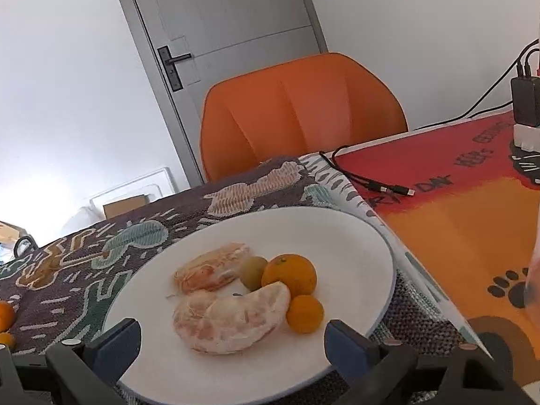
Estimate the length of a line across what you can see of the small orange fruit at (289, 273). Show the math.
True size ≈ 3.7 cm
Endpoints: (267, 265), (316, 283)
Size in the image = √((316 - 267)² + (283 - 265)²) = 52 px
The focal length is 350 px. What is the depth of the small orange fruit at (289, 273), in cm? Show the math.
Depth = focal length · true size / size in the image = 350 · 3.7 / 52 = 24.9 cm
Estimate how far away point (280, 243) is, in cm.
29.6
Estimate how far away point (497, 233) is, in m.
0.243
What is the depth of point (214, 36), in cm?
148.1
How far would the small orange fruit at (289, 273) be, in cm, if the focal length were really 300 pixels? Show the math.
Depth = focal length · true size / size in the image = 300 · 3.7 / 52 = 21.3 cm
